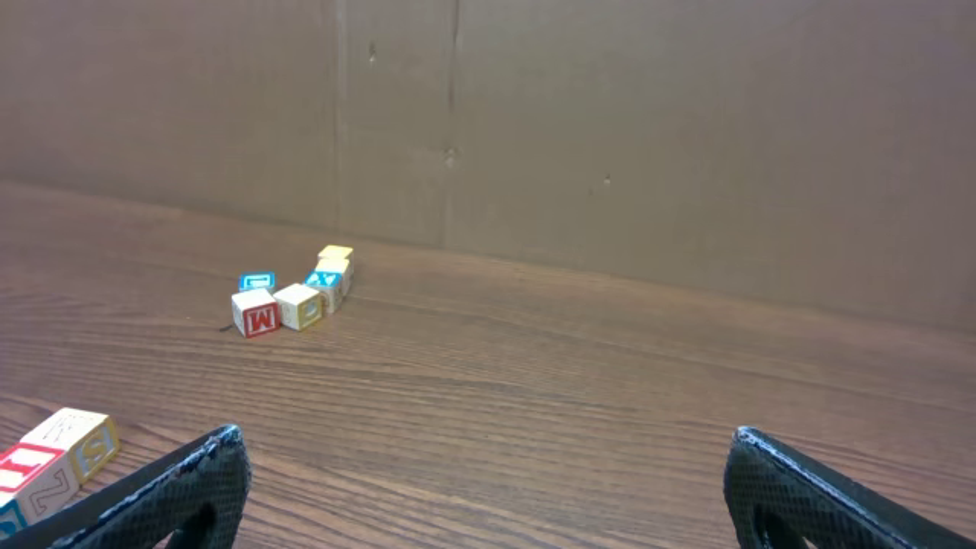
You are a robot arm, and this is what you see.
What is the distance that the fingertips are from the blue-faced cube @ x=252, y=281? Tell me briefly.
Around 43.1 cm, I'd say.
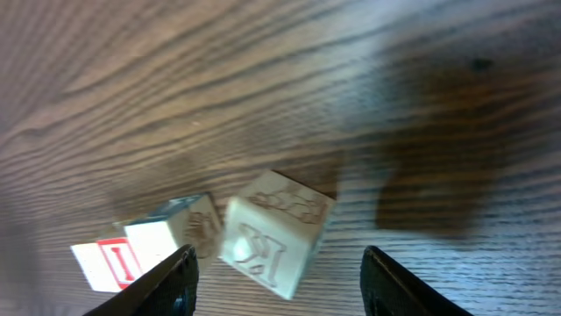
What is the distance that the fingertips are from the red-line drawing @ x=259, y=263? Tell me briefly.
Around 0.7 cm, I'd say.
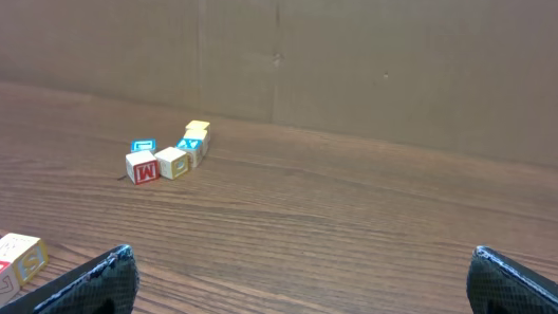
What is the distance that the fingertips are from the blue-faced cube @ x=142, y=145? Tell me briefly.
Around 43.1 cm, I'd say.
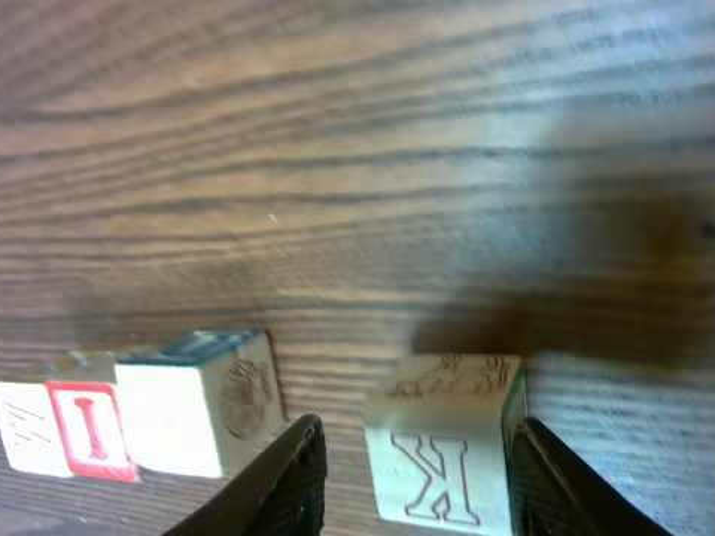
What is the distance that the fingertips are from the red-line drawing @ x=461, y=377? Tell me briefly.
Around 1.9 cm, I'd say.
